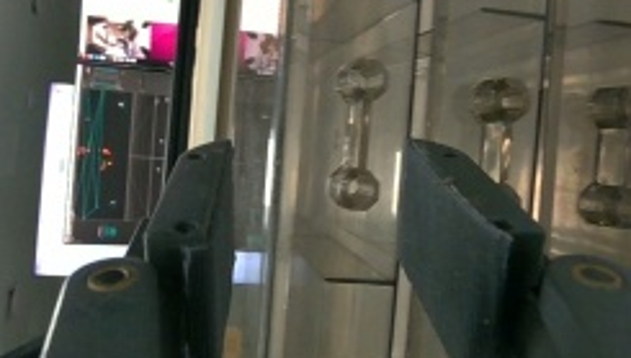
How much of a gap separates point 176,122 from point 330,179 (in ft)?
2.990

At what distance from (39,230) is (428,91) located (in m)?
3.659

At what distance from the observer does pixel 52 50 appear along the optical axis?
138.49 inches

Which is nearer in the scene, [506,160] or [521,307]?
[521,307]

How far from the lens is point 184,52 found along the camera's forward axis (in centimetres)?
100.2

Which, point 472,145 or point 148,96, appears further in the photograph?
point 148,96

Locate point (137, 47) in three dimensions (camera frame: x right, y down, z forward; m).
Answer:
(-0.529, -0.390, 1.605)

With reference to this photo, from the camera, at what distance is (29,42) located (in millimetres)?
3465

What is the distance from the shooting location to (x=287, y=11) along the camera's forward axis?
13.2 centimetres

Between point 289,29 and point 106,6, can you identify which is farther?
point 106,6

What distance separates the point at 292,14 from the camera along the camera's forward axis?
0.433 ft

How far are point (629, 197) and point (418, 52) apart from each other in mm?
69

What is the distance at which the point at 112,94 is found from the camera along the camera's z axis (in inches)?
61.84

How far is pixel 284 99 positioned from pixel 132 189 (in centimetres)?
156.2

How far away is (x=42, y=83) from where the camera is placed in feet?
11.556

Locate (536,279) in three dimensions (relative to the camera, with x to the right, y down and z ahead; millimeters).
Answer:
(29, 13, 77)

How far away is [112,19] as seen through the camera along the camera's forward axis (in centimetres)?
158.3

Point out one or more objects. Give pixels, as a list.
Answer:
- clear dumbbell-shaped handle [354, 150]
